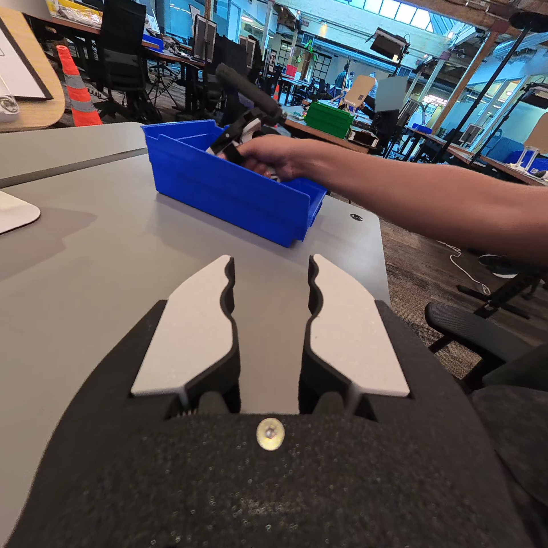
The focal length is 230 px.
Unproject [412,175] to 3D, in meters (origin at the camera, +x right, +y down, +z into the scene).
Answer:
(0.183, -0.131, 0.305)

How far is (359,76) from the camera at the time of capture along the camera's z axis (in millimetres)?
2098

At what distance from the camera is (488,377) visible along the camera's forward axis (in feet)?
1.033

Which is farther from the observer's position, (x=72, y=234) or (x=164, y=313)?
(x=72, y=234)

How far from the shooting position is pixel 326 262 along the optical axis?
11.6 centimetres

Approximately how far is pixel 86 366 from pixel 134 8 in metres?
3.160

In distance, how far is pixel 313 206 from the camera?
43.7 centimetres

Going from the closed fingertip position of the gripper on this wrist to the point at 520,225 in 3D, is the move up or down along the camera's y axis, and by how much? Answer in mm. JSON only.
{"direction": "up", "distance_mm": 49}

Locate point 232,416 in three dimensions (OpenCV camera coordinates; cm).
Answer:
(-0.9, 3.2, 5.2)

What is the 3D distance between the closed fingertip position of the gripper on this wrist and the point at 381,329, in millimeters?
80

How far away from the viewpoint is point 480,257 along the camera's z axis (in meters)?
2.499

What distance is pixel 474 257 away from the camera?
2.541 m

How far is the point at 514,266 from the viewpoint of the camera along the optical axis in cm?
209.5

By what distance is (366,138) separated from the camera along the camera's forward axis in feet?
4.893

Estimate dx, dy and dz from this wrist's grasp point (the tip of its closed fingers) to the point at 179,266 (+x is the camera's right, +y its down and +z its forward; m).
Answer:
(-0.122, 0.000, 0.157)

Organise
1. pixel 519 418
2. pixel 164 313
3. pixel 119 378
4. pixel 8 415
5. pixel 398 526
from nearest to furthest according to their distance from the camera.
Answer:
1. pixel 398 526
2. pixel 119 378
3. pixel 164 313
4. pixel 8 415
5. pixel 519 418

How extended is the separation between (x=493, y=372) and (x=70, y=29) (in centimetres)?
338.6

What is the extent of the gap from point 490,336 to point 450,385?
0.476 meters

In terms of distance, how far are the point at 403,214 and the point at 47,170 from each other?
569mm

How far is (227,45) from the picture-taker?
1.720 metres

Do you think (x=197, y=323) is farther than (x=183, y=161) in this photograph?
No

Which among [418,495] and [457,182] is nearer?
[418,495]

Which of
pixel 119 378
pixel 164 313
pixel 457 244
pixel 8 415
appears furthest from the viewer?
pixel 457 244

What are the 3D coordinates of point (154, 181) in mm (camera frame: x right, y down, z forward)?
(-232, -180, 446)

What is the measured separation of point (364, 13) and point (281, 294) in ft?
24.887

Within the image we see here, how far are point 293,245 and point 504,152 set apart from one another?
324.5cm

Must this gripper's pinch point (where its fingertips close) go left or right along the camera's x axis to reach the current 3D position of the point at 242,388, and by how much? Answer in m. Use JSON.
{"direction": "left", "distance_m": 0.028}
